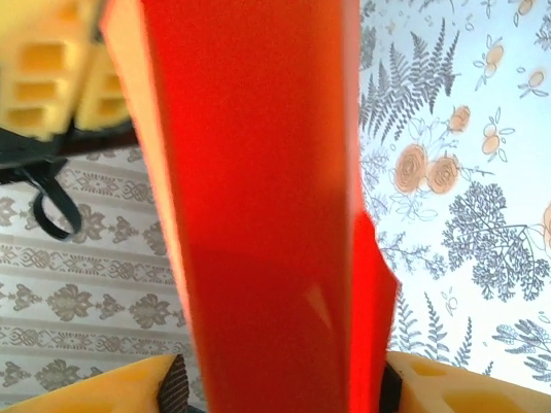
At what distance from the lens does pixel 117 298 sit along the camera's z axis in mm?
696

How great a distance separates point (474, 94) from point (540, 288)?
13.7cm

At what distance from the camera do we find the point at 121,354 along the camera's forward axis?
712 millimetres

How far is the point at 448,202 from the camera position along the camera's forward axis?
0.906ft

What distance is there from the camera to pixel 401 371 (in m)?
0.077

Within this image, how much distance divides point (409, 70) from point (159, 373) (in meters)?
0.344

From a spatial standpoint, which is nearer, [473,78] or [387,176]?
[473,78]

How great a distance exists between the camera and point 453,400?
6.9cm

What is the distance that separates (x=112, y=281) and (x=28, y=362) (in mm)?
195

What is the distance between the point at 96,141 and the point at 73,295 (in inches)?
24.22

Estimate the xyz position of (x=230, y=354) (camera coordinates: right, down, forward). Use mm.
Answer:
(-7, 24, 64)

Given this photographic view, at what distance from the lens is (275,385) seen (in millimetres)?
65

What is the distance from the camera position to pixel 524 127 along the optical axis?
0.229 meters

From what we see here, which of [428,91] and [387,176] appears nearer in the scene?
[428,91]

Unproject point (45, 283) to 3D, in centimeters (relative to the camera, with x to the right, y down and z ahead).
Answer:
(-37.9, 12.7, 65.4)

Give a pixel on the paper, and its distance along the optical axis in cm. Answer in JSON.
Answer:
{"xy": [262, 218], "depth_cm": 5.7}

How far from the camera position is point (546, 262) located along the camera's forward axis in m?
0.201

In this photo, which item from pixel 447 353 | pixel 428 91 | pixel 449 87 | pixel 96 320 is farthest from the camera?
pixel 96 320
